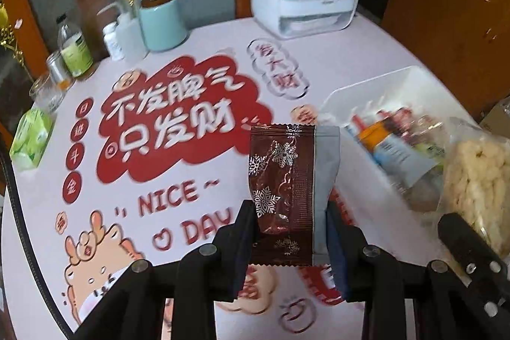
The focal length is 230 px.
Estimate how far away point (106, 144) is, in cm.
31.6
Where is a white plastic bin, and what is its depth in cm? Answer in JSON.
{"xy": [381, 86], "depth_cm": 34.3}
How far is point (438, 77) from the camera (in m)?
1.545
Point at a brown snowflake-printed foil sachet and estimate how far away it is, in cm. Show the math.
Pixel: (284, 191)
Opposite edges: (250, 193), (328, 196)
Apparent span = sqrt((328 - 250)^2 + (196 - 193)^2) = 78 px
Actual span ≈ 3.9 cm
Depth = focal length * actual span / apparent span = 230 * 3.9 / 78 = 11.5 cm
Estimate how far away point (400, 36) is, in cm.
174.4
